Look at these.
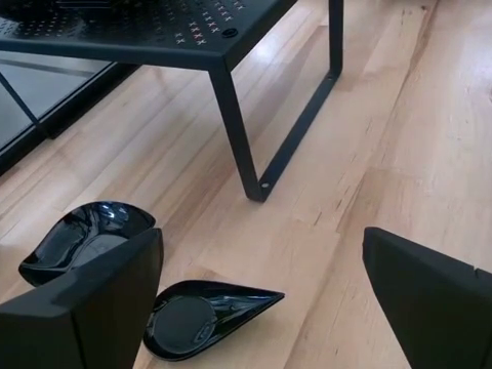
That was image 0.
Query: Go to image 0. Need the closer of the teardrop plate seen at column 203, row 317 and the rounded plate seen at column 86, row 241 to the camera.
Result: Closer: the teardrop plate
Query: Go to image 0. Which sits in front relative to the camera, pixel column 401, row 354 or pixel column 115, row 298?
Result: That's pixel column 115, row 298.
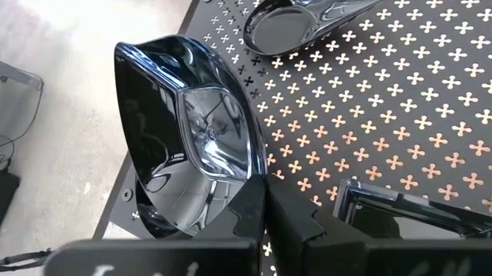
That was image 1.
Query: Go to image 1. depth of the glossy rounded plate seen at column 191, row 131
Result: Close to 5.1 in.
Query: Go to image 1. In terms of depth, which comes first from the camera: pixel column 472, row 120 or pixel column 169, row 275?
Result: I'd say pixel column 169, row 275.
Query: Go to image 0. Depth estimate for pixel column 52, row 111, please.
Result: I'd estimate 17.4 in.
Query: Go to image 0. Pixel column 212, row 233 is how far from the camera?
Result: It's 10.9 in away.
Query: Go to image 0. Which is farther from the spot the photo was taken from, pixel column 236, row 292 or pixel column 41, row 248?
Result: Pixel column 41, row 248 is further away.
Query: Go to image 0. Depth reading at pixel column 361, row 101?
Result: The camera is 13.9 in from pixel column 361, row 101.
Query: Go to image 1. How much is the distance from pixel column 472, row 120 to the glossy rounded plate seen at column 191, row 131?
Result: Approximately 5.1 in.
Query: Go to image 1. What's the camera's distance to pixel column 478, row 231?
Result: I'd estimate 4.3 in.
